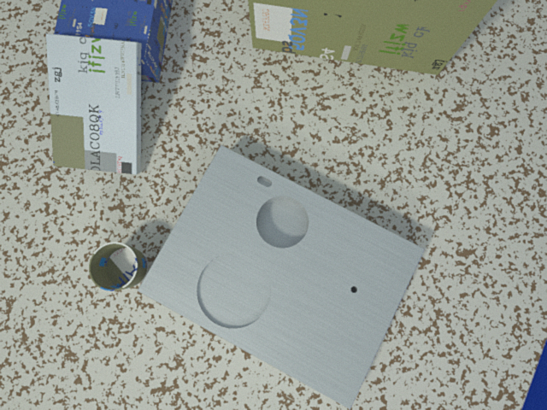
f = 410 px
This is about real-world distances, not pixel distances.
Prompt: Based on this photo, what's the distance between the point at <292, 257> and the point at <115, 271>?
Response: about 13.9 centimeters

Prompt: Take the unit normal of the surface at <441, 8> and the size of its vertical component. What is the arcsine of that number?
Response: about 0 degrees

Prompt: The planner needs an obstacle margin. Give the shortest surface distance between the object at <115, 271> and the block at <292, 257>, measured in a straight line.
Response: about 0.5 centimeters

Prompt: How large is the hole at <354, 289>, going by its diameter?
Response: about 0.5 centimeters

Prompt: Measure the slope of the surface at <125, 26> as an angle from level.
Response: about 0 degrees

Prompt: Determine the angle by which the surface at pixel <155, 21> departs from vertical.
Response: about 1 degree

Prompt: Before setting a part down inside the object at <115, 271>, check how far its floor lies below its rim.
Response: about 2.6 centimeters

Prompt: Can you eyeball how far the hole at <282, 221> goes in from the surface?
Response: about 1.7 centimeters

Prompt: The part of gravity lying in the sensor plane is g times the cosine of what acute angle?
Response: about 80 degrees

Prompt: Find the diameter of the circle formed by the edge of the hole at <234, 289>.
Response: about 5.5 centimeters

